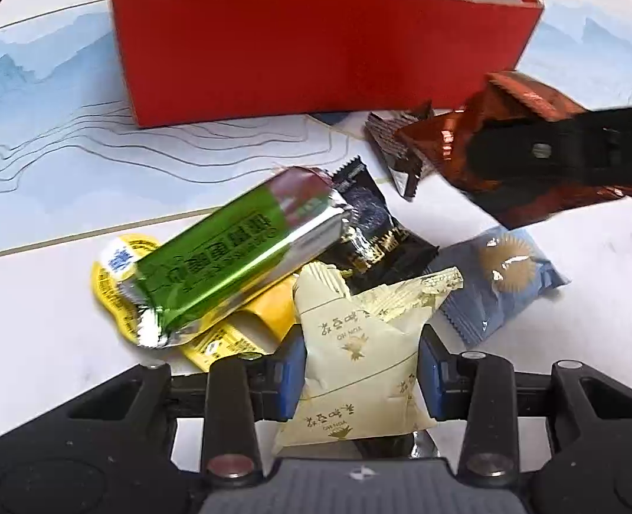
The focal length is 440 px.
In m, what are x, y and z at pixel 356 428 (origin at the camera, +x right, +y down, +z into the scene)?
(0.012, 0.056, 0.136)

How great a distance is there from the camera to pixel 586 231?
0.282 meters

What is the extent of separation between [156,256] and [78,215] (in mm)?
83

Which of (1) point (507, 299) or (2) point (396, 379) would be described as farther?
(1) point (507, 299)

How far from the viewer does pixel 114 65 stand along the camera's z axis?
313mm

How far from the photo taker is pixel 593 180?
89 millimetres

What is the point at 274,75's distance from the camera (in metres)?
0.263

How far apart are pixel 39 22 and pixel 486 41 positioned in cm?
42.1

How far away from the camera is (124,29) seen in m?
0.207

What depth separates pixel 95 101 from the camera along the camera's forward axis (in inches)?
11.48

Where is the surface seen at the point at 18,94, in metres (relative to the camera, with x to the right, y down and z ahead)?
(-0.254, -0.129, 0.290)

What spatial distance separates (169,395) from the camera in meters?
0.096

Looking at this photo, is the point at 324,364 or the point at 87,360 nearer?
the point at 324,364

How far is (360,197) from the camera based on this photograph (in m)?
0.236

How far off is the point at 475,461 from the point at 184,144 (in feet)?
0.877

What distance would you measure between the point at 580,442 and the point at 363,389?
8.4 cm

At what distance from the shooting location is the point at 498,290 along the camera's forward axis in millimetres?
237

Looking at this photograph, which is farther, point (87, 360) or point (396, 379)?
point (87, 360)

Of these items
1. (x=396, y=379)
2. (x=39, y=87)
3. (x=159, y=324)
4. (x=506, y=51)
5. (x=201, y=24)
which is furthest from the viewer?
(x=39, y=87)

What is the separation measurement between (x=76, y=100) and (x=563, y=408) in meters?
0.353

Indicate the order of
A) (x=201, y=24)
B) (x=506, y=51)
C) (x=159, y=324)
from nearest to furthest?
1. (x=159, y=324)
2. (x=201, y=24)
3. (x=506, y=51)

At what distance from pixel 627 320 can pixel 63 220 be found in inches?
14.87

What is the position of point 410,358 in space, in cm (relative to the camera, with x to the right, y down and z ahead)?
(3.0, 3.3, 13.7)
